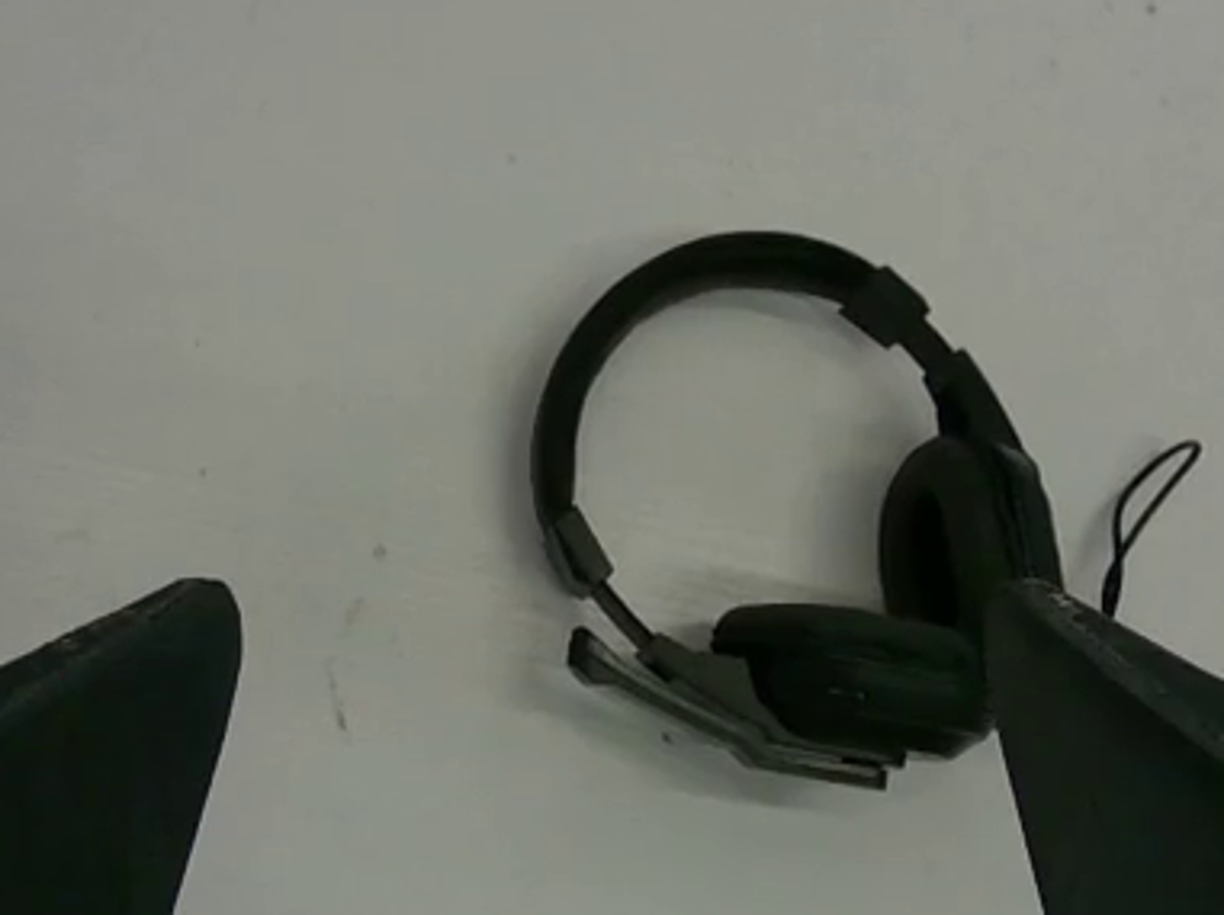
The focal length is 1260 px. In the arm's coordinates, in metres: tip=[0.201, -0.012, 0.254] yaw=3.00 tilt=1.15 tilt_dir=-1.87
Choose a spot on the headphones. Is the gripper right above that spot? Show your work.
Headphones: pixel (824, 691)
Spot straight below the gripper: (378, 706)
Offset right in the picture ≈ 0.124 m
Offset up in the picture ≈ 0.003 m
Picture right, in the arm's axes = (cos(yaw), sin(yaw)) = (cos(3.00), sin(3.00)) = (-0.990, 0.141)
Picture up, in the arm's axes = (-sin(yaw), cos(yaw)) = (-0.141, -0.990)
Move = offset right × picture right + offset up × picture up = 0.124 × (-0.990, 0.141) + 0.003 × (-0.141, -0.990) = (-0.123, 0.015) m
Target = tip + move = (0.201, -0.012) + (-0.123, 0.015) = (0.078, 0.003) m
Distance to move = √((-0.123)² + 0.015²) = 0.124 m
Lined up (within 0.02 m)? 0.124 ≥ 0.02, so no
